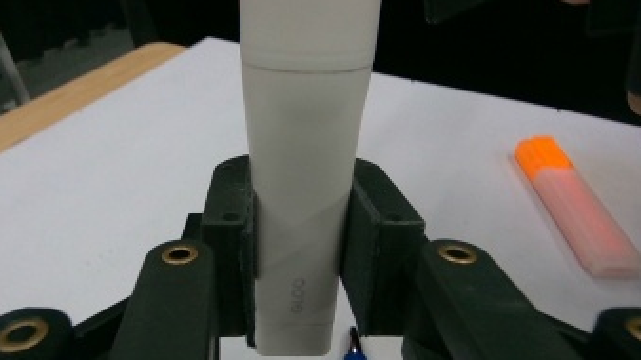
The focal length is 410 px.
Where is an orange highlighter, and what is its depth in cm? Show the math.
Pixel: (577, 206)
Edge pixels: (558, 224), (596, 196)
Apparent size = sqrt((596 - 558)^2 + (224 - 196)^2) = 47 px
Real size ≈ 2.9 cm
Distance from the camera = focal length * real size / apparent size = 410 * 2.9 / 47 = 25.3 cm
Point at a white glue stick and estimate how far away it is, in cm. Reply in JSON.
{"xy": [299, 183], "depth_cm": 8.8}
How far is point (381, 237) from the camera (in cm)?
7.8
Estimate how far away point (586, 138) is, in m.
0.318
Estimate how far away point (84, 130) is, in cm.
35.8
